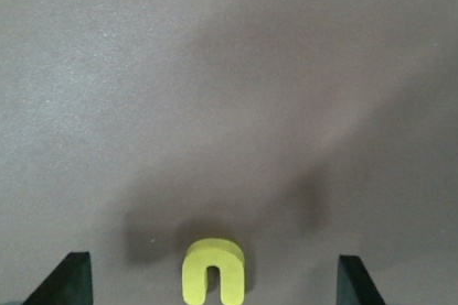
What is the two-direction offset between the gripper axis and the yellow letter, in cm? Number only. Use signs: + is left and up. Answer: (-0.2, 0.8)
